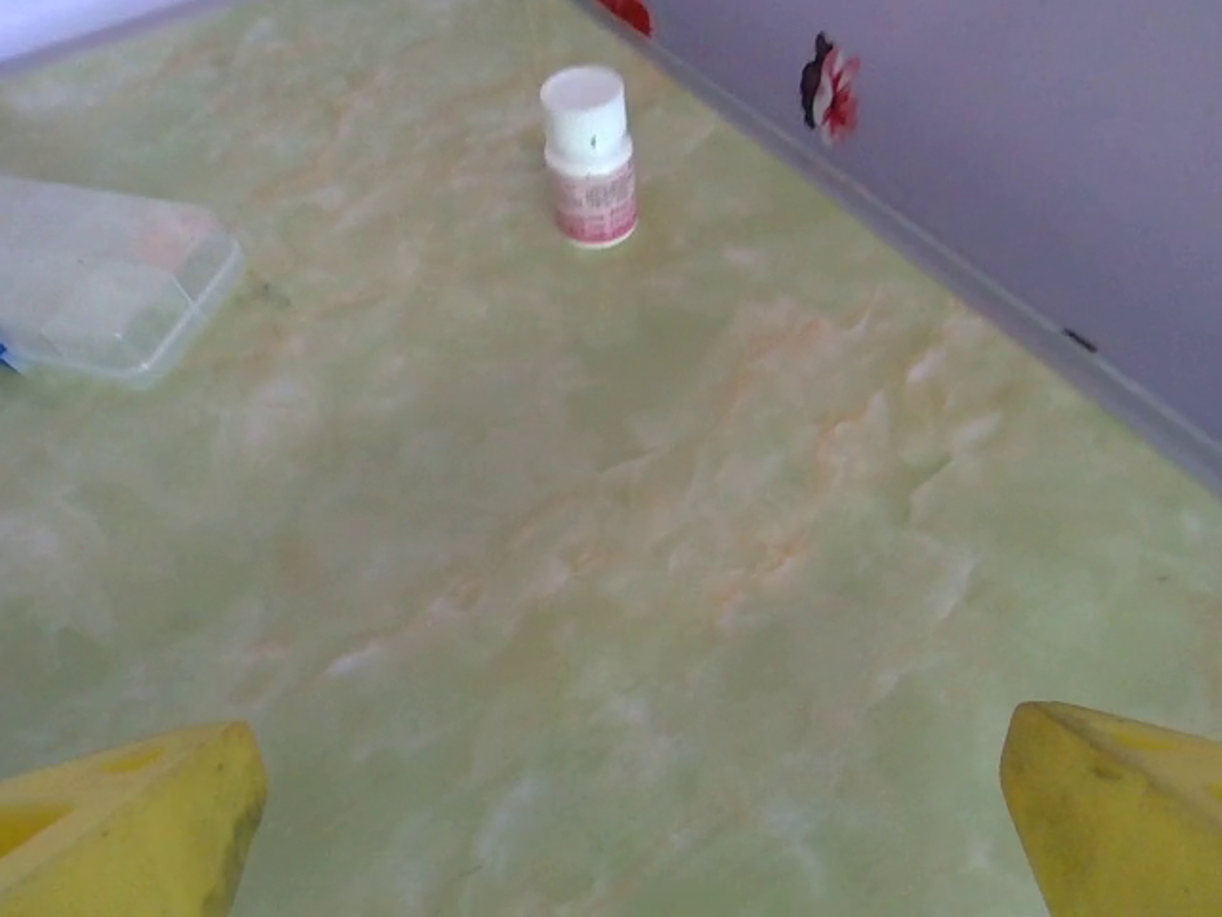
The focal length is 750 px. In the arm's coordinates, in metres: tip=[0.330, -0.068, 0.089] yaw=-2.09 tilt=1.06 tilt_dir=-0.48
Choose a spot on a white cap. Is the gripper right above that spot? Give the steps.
White cap: at (583, 96)
Spot straight below the gripper: (657, 847)
Offset right in the image ≈ -0.012 m
Offset up in the image ≈ 0.194 m
Image right, in the arm's axes = (cos(yaw), sin(yaw)) = (cos(-2.09), sin(-2.09)) = (-0.496, -0.868)
Image up, in the arm's axes = (-sin(yaw), cos(yaw)) = (0.868, -0.496)
Move = offset right * image right + offset up * image up = -0.012 * (-0.496, -0.868) + 0.194 * (0.868, -0.496) = (0.174, -0.086) m
New position = tip + move = (0.330, -0.068) + (0.174, -0.086) = (0.504, -0.154) m
Distance to move = sqrt(0.174^2 + (-0.086)^2) = 0.194 m
Lined up (within 0.02 m)? 0.194 >= 0.02, so no
